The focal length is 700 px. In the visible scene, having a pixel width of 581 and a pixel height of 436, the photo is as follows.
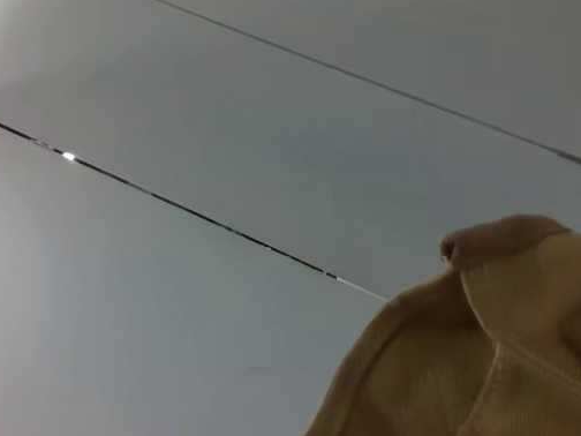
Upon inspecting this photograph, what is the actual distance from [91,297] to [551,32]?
64.1cm

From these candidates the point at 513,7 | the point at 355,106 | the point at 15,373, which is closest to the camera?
the point at 513,7

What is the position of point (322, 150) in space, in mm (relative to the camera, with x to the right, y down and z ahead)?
(35, -74, 769)

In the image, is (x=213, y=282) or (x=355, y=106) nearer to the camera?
(x=355, y=106)

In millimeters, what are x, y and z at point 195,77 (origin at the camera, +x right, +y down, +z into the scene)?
(-106, -156, 784)

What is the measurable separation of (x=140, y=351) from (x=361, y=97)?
17.16 inches

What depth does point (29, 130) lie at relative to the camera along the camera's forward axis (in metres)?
1.066

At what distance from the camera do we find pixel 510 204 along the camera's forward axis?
2.288 ft

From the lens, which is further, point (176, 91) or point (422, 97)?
point (176, 91)

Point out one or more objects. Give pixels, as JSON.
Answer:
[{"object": "bag", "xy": [465, 388]}]

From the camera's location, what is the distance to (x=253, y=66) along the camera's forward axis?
2.386 ft

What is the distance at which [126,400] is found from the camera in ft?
2.800

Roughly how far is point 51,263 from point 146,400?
238mm

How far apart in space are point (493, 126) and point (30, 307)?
0.625 m

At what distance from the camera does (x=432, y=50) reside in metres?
0.612

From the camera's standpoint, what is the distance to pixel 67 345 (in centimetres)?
88.6

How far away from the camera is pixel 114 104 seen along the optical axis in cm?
90.0

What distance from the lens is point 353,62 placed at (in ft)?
2.168
